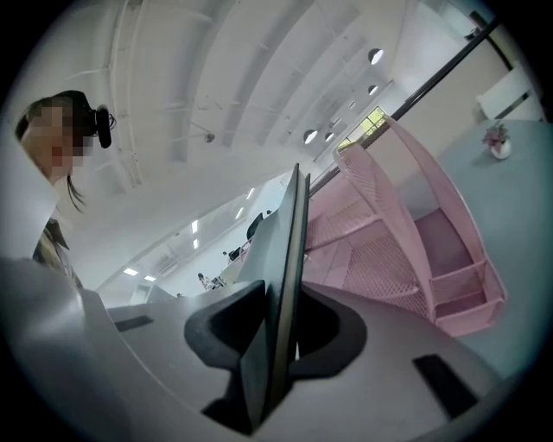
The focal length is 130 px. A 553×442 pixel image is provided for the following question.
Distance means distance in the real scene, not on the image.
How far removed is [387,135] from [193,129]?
298.8 centimetres

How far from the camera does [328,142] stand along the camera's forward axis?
5238mm

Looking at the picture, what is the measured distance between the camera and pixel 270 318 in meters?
0.083

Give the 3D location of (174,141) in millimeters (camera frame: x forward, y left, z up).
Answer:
(1901, 1980, 1478)

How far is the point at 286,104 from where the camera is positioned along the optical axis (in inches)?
119.09

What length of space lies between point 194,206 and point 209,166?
42.54 inches

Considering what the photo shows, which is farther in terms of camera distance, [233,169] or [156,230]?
[233,169]

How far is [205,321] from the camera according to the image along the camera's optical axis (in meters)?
0.048

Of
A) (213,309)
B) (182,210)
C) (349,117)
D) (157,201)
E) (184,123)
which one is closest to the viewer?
(213,309)

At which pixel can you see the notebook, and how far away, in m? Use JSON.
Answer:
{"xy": [289, 259], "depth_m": 0.095}

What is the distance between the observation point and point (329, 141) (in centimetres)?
516.0

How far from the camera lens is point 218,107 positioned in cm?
197.4

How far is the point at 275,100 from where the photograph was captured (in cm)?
278.3

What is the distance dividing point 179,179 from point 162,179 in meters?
0.381

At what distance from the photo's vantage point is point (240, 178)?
143.46 inches

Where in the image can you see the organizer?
[415, 243]

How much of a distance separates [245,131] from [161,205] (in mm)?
2819

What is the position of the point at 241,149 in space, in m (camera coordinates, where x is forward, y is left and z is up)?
(3.506, 1.048, 2.005)

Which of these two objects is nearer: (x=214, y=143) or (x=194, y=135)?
(x=194, y=135)
